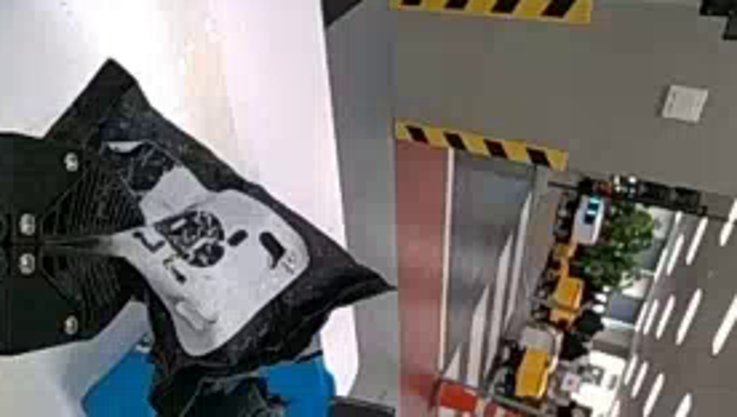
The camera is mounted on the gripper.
depth from camera for point x=428, y=65

2.57 metres.

What distance separates point x=564, y=316 from the camera?

7.77 metres.

whats closer to the camera point x=367, y=169 or point x=399, y=271

Point x=367, y=169.

